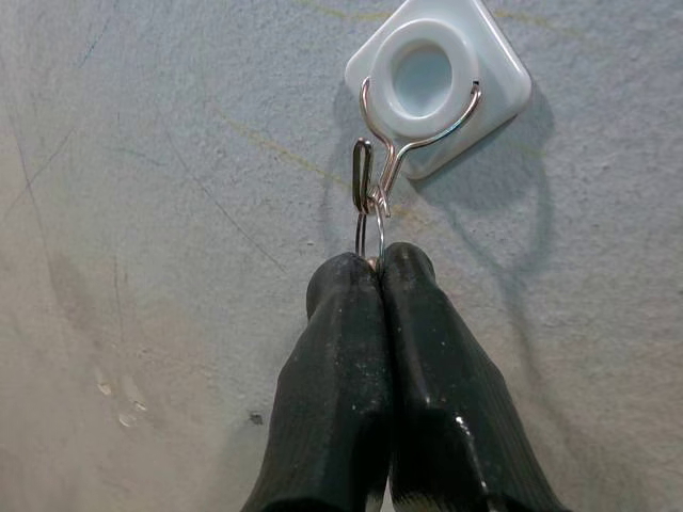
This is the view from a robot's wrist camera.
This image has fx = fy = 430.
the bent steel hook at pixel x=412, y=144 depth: 12.5 centimeters.
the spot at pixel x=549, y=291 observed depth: 12.2 centimeters.
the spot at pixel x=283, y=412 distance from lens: 6.0 centimeters.
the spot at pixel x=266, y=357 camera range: 18.9 centimeters.
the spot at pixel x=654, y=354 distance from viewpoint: 11.1 centimeters.
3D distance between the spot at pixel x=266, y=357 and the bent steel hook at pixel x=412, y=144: 11.4 centimeters.
